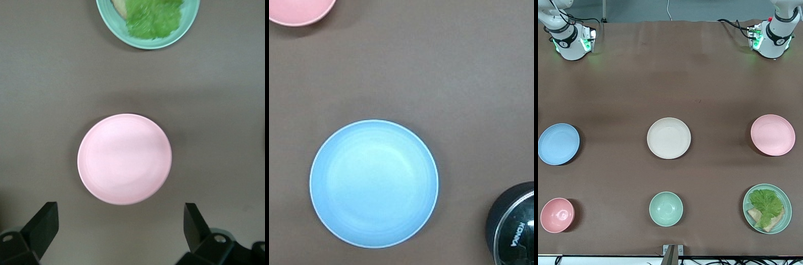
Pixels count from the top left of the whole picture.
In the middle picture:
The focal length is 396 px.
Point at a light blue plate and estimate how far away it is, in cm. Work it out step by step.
Position in the image: (374, 185)
Edge pixels: (309, 183), (438, 183)
Size in pixels = 438 - 309 = 129 px
Actual size ≈ 19.9 cm
Depth = focal length × actual size / size in pixels = 396 × 19.9 / 129 = 61.1 cm
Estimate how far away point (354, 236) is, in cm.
61.9
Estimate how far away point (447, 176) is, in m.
0.63
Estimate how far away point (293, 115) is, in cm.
62.0
